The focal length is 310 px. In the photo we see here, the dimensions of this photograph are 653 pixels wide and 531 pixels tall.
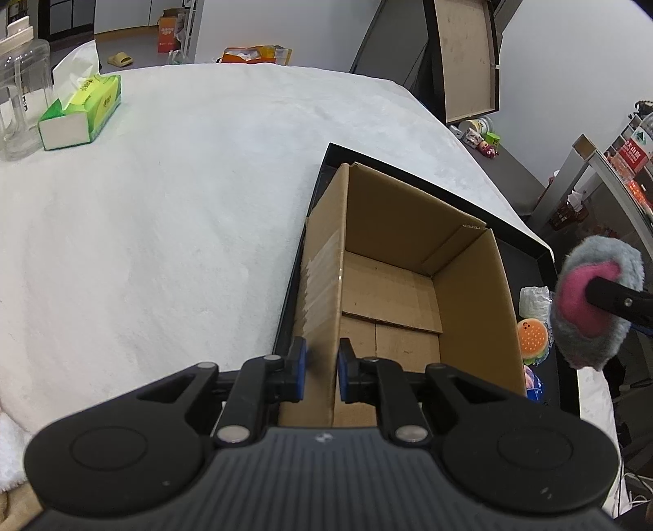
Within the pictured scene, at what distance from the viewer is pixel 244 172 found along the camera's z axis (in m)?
0.34

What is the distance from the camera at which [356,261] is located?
27.9 cm

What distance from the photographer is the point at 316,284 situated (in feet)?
0.59

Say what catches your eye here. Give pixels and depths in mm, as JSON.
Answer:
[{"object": "black tray", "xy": [543, 249], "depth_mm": 414}, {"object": "cardboard box", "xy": [392, 282], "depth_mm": 280}]

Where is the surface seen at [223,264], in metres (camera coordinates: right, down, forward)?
(-0.086, -0.007, 0.259)

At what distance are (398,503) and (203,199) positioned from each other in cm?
31.0

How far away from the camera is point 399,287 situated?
10.97 inches

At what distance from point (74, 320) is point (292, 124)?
0.39m

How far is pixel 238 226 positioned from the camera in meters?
0.29

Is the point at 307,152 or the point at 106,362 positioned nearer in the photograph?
the point at 106,362

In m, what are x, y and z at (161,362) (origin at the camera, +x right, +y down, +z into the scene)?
(-0.119, 0.066, 0.196)

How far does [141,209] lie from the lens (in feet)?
0.87

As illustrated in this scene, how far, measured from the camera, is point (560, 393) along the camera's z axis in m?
0.30

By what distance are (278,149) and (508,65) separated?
3.278 ft

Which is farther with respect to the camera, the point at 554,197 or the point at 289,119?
the point at 554,197

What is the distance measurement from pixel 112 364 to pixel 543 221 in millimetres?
849

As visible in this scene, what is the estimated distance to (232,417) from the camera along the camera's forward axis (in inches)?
2.58

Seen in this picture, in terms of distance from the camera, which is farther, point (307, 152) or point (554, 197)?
point (554, 197)
